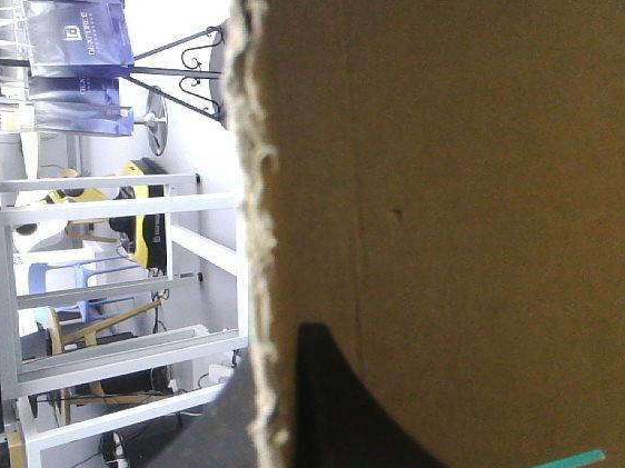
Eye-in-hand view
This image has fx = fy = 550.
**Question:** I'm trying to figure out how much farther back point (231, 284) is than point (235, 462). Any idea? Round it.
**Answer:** 2.6 m

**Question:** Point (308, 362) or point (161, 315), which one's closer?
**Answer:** Point (308, 362)

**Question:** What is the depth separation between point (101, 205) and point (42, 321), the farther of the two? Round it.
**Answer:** 1.5 m

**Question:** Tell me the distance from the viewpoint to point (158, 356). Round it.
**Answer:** 2.0 m

